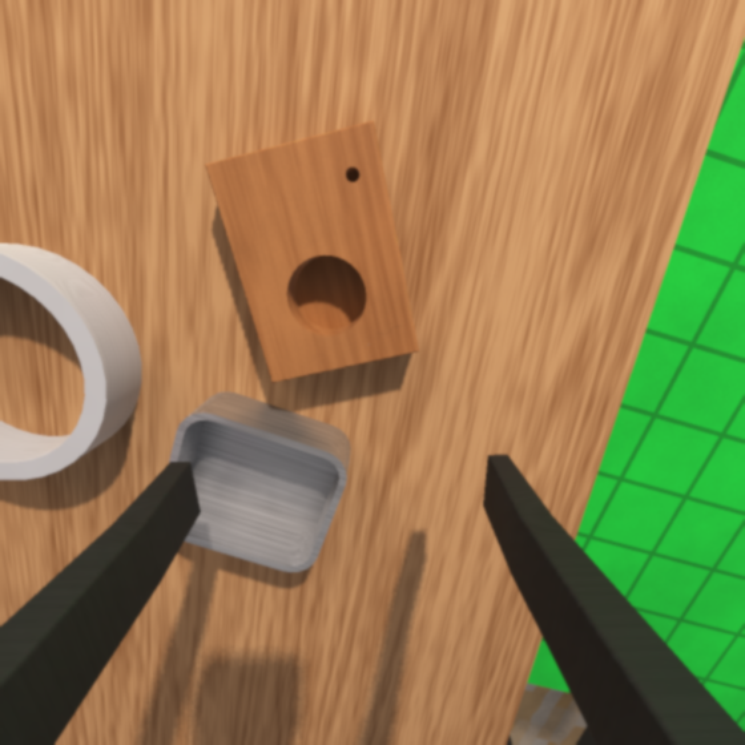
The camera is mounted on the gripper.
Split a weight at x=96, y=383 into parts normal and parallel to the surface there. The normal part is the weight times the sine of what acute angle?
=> 90 deg.
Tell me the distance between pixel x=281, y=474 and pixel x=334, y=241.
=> 4 inches.
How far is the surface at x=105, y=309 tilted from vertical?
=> 0 deg.
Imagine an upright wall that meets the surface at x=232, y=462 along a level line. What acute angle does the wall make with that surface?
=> 90 deg.
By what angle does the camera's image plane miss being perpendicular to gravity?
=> 16 deg.
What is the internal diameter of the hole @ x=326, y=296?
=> 1 inch.
